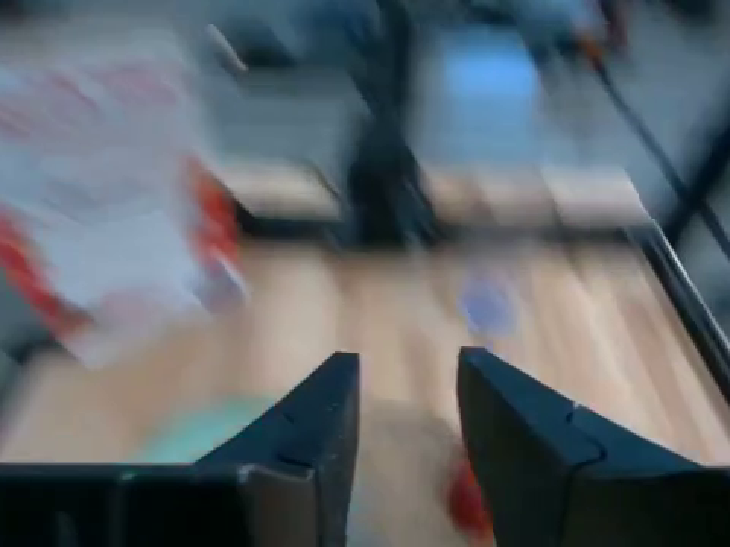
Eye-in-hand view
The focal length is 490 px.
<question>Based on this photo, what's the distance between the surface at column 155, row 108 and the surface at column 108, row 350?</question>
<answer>27.0 centimetres</answer>
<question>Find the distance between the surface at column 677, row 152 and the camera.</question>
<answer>233.6 centimetres</answer>
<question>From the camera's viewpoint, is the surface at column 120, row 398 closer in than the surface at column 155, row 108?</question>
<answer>No</answer>
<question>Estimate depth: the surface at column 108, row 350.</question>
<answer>51.9 centimetres</answer>
